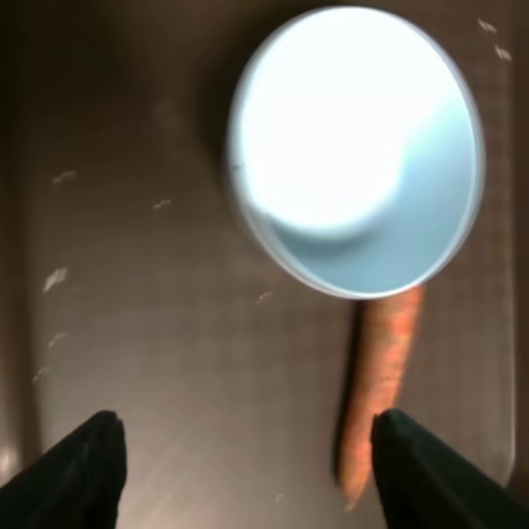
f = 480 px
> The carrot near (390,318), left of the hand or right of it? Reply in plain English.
From the hand's current position, the carrot near (390,318) is to the right.
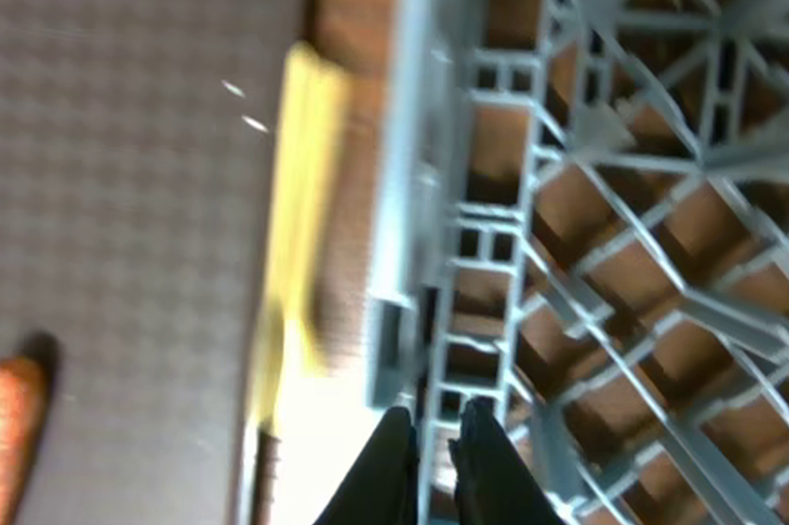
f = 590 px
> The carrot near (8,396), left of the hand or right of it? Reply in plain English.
From the hand's current position, the carrot near (8,396) is to the left.
